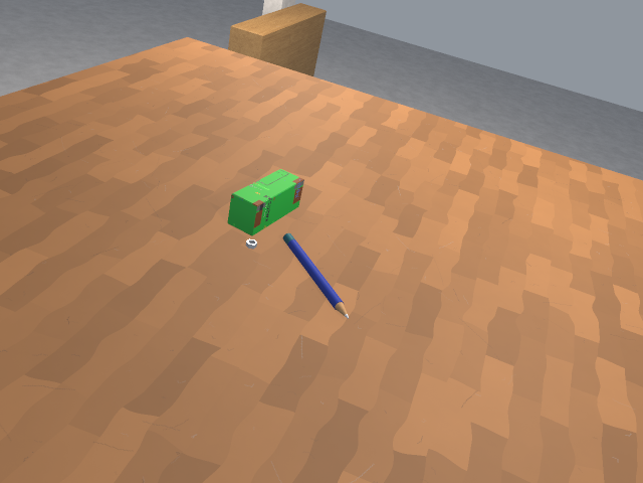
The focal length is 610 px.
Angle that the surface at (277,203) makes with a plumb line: 0 deg
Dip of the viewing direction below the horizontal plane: 31 deg
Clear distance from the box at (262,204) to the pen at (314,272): 2.7 cm
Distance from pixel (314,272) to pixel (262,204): 9.3 cm
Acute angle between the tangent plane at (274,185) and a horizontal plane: 0 deg
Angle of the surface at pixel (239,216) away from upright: 0 deg
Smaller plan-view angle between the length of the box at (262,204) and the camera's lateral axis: 59 deg
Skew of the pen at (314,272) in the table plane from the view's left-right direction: 63 deg
